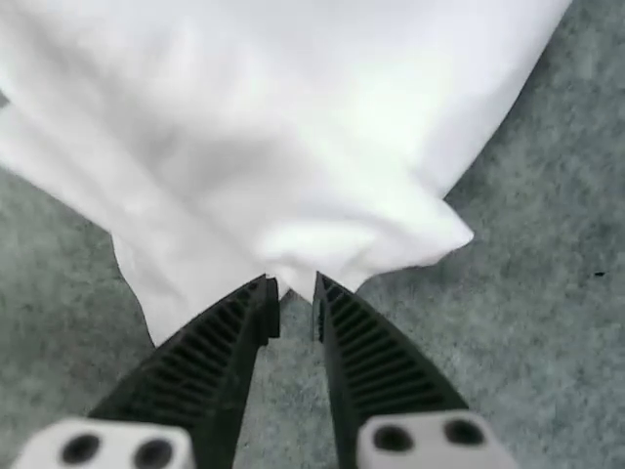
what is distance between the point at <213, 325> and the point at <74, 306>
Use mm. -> Around 95 mm, point to point.
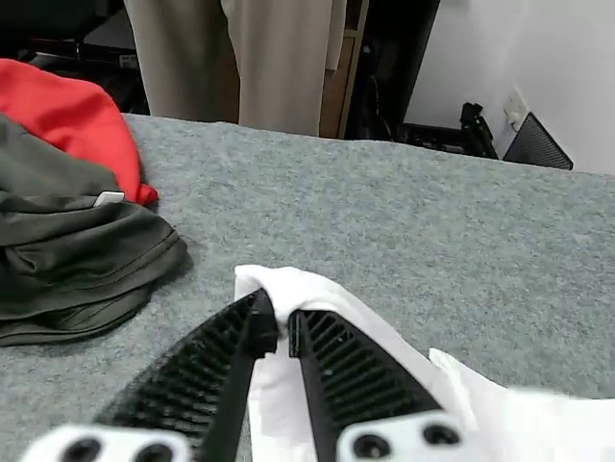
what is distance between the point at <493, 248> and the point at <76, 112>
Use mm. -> Around 383 mm, point to point.
